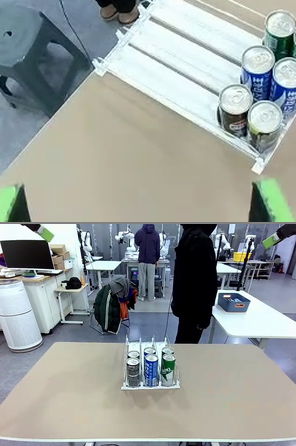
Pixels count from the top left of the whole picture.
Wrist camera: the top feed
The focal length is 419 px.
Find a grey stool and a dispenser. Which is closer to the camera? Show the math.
Grey stool: at (27, 50), depth ~ 150.4 cm
Dispenser: at (168, 39), depth ~ 84.1 cm
Compare the depths: 84.1 < 150.4
Closer: dispenser
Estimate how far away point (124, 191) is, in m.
0.714
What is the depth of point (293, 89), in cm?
60.1
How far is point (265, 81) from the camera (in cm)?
63.6
